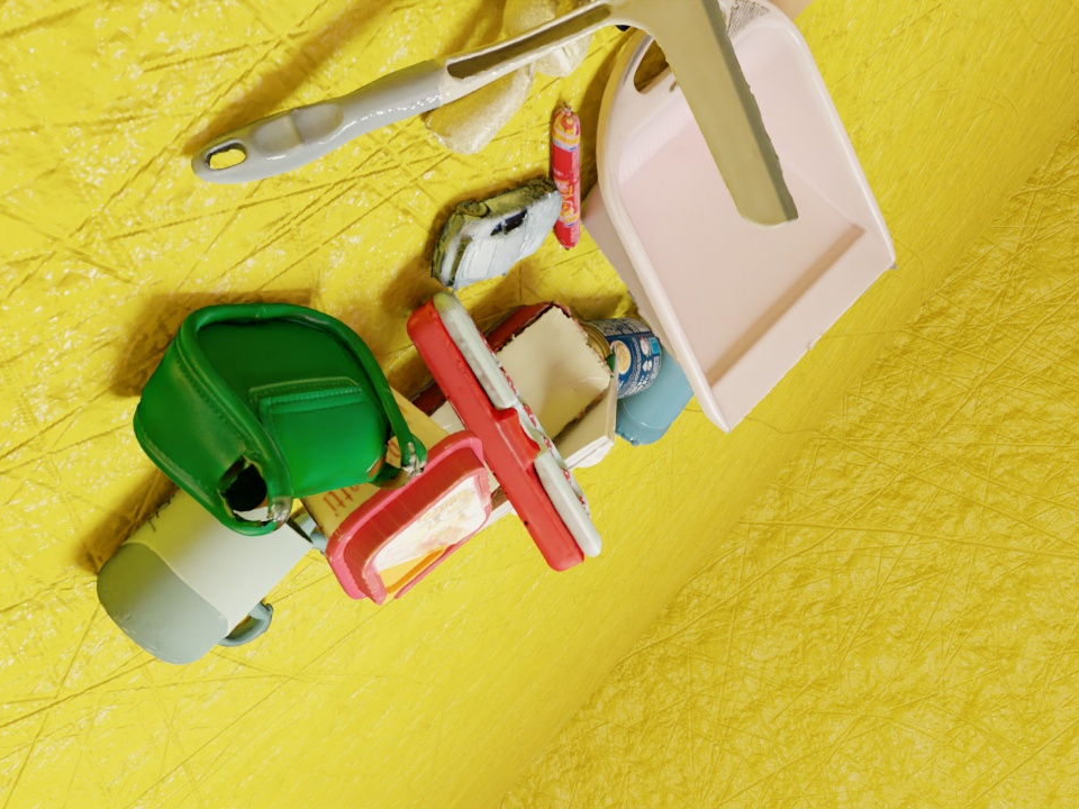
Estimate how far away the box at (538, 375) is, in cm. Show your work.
Edge pixels: (411, 397), (616, 397)
Real span ≈ 15.2 cm
Span in the image = 616 − 411 = 205 px
Focal length ≈ 1030 px
Depth = focal length × real span ÷ span in the image = 1030 × 15.2 ÷ 205 = 76.4 cm
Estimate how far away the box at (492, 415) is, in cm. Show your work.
Edge pixels: (425, 303), (584, 559)
Real span ≈ 20.2 cm
Span in the image = √((584 − 425)² + (559 − 303)²) = 301 px
Depth = focal length × real span ÷ span in the image = 1030 × 20.2 ÷ 301 = 69.1 cm
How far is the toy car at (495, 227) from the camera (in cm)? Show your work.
Edge pixels: (431, 255), (560, 212)
Real span ≈ 9.0 cm
Span in the image = √((560 − 431)² + (255 − 212)²) = 136 px
Depth = focal length × real span ÷ span in the image = 1030 × 9.0 ÷ 136 = 68.2 cm
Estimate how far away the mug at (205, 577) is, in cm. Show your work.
Edge pixels: (97, 591), (312, 545)
Real span ≈ 13.5 cm
Span in the image = √((312 − 97)² + (591 − 545)²) = 220 px
Depth = focal length × real span ÷ span in the image = 1030 × 13.5 ÷ 220 = 63.2 cm
